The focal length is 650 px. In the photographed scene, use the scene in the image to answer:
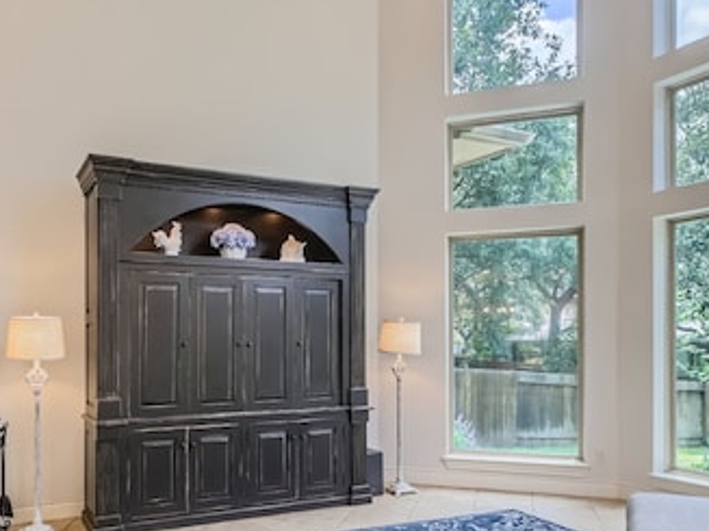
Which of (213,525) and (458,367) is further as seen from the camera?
(458,367)

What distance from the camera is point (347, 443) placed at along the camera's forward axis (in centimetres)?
500

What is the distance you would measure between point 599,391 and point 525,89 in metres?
2.56

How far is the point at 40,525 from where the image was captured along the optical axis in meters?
3.89

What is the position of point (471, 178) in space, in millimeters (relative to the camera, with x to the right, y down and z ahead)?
(988, -728, 5927)

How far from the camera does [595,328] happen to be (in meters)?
5.46

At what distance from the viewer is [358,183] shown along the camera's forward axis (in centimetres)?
592

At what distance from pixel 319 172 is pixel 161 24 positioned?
1.72m

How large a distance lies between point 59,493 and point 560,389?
406 cm

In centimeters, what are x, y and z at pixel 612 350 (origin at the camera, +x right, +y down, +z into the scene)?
(202, 70, 541)

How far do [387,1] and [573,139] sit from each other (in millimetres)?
2071

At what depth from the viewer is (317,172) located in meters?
5.73

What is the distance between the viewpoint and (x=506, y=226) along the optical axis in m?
5.72

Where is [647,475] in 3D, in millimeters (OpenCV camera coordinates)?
(2228, 1642, 5161)

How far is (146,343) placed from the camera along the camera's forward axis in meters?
4.25

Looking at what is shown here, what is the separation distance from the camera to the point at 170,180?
445 centimetres

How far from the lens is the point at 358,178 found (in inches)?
234

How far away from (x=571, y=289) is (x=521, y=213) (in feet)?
2.47

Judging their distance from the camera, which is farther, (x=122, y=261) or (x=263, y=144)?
(x=263, y=144)

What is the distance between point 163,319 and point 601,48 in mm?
4095
